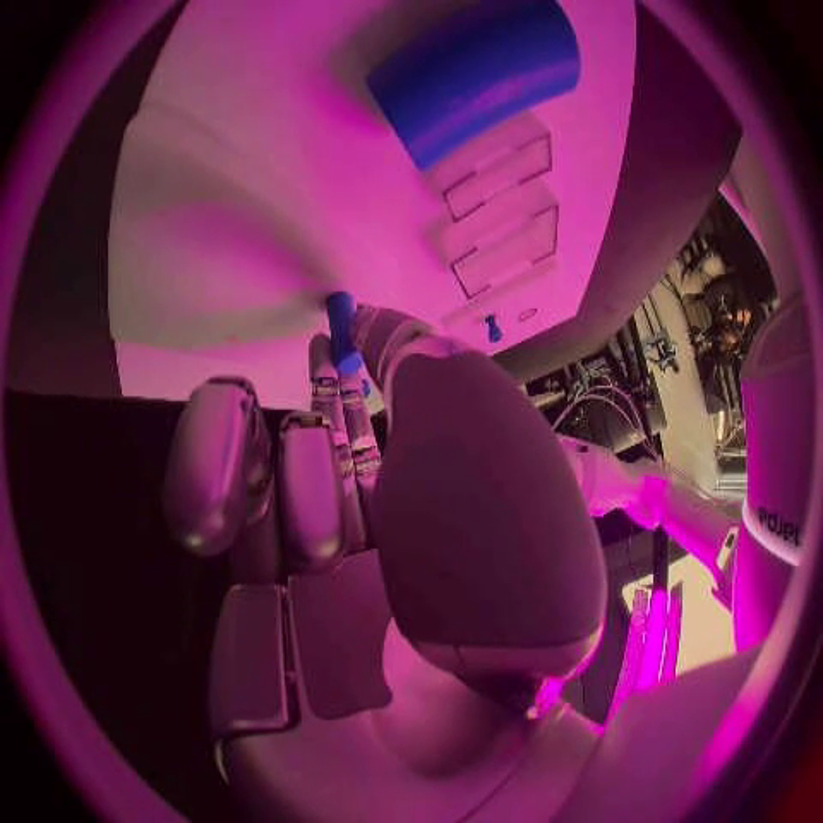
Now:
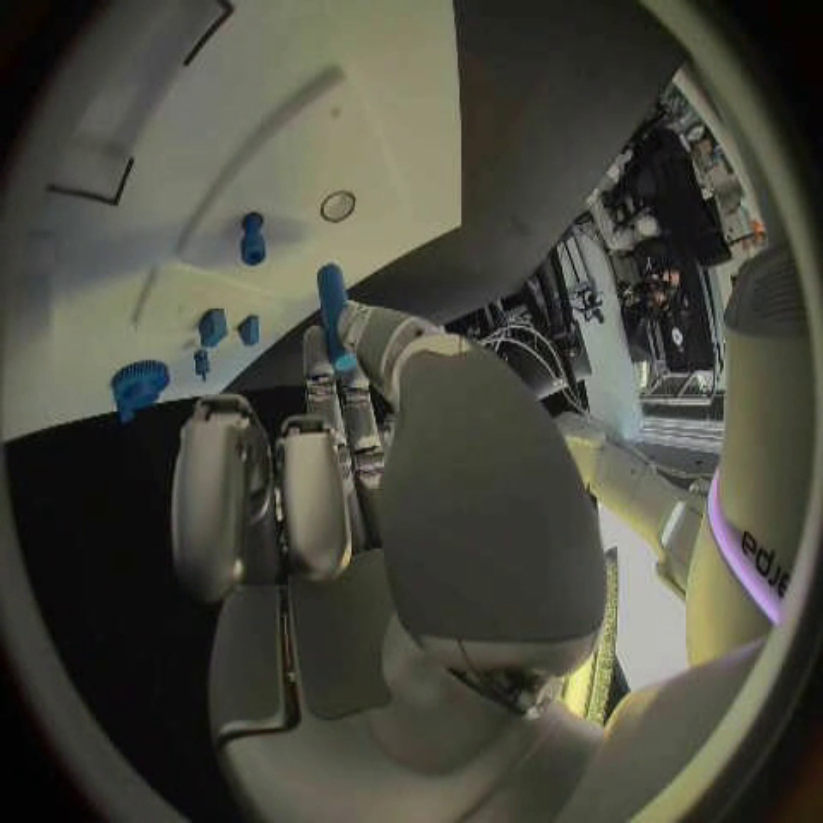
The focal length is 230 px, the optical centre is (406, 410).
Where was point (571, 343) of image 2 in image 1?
[647, 395]
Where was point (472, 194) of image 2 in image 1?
[585, 299]
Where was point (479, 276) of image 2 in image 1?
[575, 343]
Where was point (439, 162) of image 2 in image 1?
[576, 288]
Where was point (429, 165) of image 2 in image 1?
[570, 290]
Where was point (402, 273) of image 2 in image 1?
[531, 343]
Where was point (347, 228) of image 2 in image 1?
[522, 321]
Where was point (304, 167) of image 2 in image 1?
[524, 295]
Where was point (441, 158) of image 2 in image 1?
[577, 286]
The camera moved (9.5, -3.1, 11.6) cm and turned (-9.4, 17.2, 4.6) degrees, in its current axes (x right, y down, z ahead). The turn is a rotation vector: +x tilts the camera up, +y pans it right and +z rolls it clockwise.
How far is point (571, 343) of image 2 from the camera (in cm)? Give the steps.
Match in image 1: (647, 395)
Lens distortion: too large to triangulate
Depth ≈ 49.4 cm
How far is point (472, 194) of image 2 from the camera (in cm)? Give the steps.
Match in image 1: (585, 299)
Lens distortion: too large to triangulate
Depth ≈ 16.1 cm
